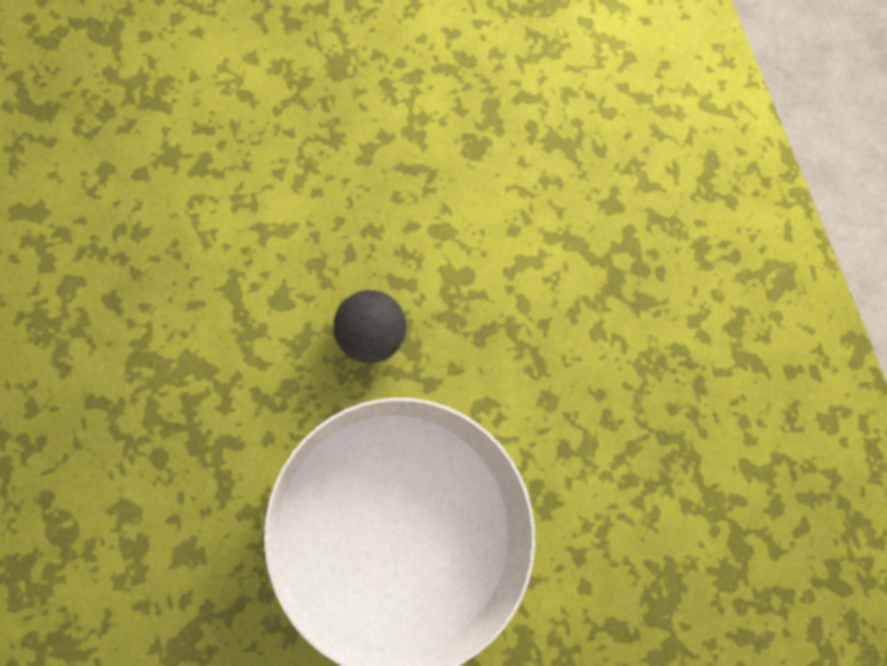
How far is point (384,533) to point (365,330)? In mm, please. 107 millimeters
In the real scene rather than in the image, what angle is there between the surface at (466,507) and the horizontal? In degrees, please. 0°
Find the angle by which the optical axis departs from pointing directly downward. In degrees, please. 16°
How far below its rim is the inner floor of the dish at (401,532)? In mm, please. 43 millimeters
